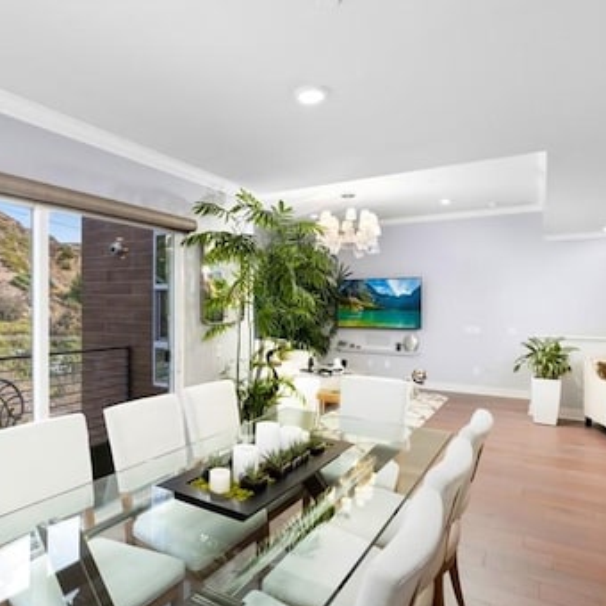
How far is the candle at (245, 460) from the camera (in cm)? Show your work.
Edges: (239, 443), (239, 481)
Physical span ≈ 16.5 cm
Span in pixels = 481 - 443 = 38 px
Focal length ≈ 470 px
Depth = focal length · physical span / span in pixels = 470 · 16.5 / 38 = 204.1 cm
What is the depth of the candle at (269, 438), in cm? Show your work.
Edges: (266, 420), (266, 456)
Physical span ≈ 16.8 cm
Span in pixels = 456 - 420 = 36 px
Depth = focal length · physical span / span in pixels = 470 · 16.8 / 36 = 219.3 cm
